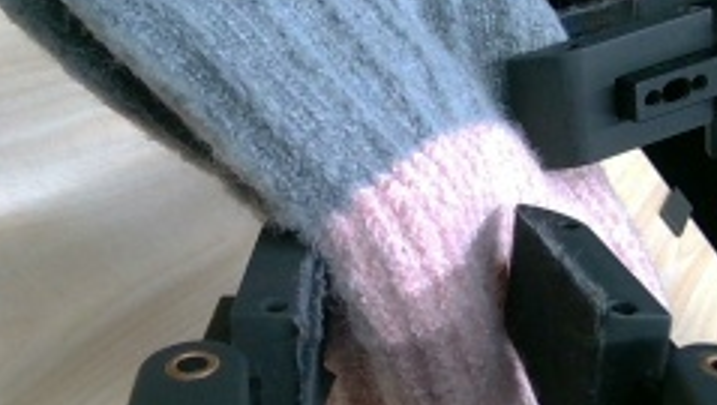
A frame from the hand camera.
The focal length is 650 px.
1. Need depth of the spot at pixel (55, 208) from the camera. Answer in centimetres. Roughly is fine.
21 cm
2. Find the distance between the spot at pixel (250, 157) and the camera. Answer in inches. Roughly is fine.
3 in
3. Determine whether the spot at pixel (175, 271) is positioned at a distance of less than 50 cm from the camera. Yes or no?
yes
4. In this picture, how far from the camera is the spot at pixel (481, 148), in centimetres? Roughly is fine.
11 cm
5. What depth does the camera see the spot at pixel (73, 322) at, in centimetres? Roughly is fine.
19 cm
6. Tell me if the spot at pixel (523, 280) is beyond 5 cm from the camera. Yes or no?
yes
